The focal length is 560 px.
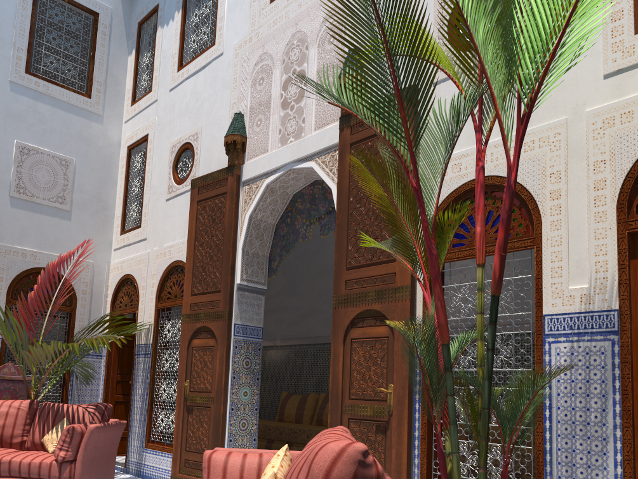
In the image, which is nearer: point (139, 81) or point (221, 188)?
point (221, 188)

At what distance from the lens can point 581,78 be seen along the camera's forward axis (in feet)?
8.60

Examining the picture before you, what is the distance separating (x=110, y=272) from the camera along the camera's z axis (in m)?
5.88

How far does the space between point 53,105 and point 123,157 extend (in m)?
0.80

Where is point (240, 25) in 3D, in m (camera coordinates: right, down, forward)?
(-0.65, -1.73, 4.90)

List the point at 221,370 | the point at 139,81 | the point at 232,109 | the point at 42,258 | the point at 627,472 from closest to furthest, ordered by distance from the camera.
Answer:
the point at 627,472
the point at 221,370
the point at 232,109
the point at 42,258
the point at 139,81

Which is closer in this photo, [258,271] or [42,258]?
[258,271]

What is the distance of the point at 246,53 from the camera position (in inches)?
186

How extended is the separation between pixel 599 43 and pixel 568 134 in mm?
402

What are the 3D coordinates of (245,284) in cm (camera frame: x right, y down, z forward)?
(-55, 34, 421)

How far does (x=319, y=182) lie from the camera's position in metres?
4.18

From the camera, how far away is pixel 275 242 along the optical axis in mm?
4413

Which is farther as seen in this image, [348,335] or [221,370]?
[221,370]

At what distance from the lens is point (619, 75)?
8.20 feet

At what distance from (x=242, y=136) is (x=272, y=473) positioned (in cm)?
334

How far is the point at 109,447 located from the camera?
3.79 m

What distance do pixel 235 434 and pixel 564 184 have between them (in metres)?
2.76

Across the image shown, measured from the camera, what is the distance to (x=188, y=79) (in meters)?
5.41

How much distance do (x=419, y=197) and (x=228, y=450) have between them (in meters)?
1.37

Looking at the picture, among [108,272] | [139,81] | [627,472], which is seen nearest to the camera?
[627,472]

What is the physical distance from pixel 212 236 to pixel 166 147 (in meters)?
1.48

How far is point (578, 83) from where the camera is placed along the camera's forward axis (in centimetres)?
263

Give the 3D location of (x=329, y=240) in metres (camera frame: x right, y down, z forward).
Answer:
(0.13, 0.02, 6.96)
